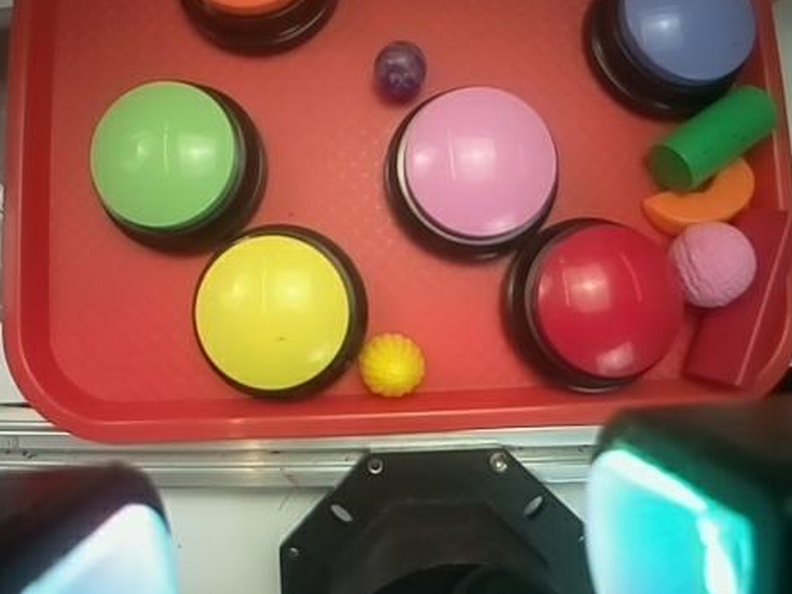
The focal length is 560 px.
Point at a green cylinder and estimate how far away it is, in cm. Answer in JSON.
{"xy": [713, 138], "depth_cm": 26.2}
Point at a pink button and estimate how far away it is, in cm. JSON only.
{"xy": [475, 167], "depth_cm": 25.5}
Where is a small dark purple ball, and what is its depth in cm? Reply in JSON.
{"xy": [402, 68], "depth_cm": 26.6}
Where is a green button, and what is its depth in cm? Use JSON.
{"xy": [172, 160], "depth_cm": 25.3}
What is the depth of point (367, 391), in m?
0.28
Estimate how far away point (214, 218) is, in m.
0.26
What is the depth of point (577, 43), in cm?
29.1
